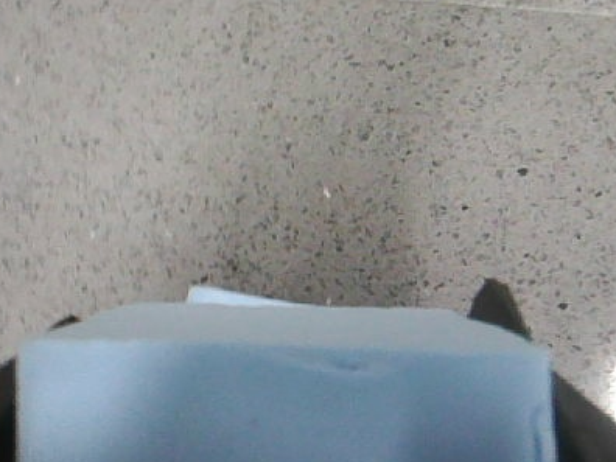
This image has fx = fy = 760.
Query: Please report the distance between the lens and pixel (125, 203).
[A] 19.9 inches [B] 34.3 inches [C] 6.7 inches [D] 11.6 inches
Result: D
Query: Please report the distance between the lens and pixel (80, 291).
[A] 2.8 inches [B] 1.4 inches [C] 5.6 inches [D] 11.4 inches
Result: D
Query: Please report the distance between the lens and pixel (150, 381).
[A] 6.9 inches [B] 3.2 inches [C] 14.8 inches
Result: B
